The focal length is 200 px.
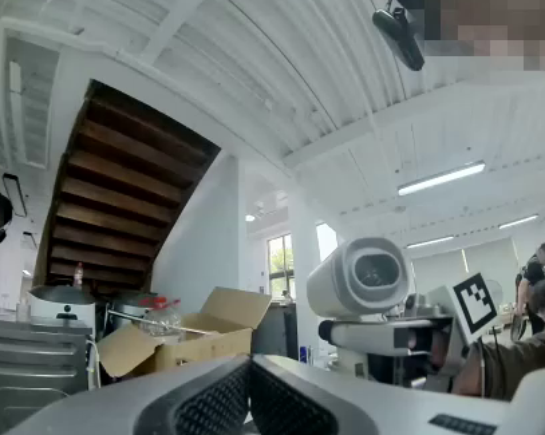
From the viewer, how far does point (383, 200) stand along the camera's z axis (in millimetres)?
3462

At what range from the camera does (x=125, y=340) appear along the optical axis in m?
0.719

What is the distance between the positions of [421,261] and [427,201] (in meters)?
3.569

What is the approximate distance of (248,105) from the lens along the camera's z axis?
175.8cm

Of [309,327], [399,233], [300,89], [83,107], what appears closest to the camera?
[83,107]

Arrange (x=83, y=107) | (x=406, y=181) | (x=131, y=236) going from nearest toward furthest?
(x=83, y=107), (x=131, y=236), (x=406, y=181)

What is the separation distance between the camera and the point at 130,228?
1923 millimetres

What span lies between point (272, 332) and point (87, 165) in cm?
228.7

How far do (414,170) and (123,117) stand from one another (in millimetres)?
3487

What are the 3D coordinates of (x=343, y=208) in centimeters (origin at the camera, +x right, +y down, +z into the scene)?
(128.6, -19.0, 366.6)

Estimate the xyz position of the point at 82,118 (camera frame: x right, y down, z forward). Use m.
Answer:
(-1.458, -0.883, 1.178)

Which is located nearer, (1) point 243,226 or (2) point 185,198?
(1) point 243,226

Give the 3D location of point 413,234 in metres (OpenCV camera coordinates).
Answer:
(3.542, 0.312, 4.656)

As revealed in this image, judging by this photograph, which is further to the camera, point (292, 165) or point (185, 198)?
point (292, 165)

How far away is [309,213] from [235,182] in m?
1.003

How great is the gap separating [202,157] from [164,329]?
5.480 ft

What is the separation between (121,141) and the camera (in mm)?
1488

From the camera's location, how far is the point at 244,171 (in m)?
2.015

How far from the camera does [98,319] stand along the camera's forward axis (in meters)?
1.440

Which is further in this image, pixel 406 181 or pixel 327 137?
pixel 406 181

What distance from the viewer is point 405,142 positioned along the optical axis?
2.251 meters

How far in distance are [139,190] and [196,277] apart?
3.573 ft

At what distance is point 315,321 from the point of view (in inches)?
74.57
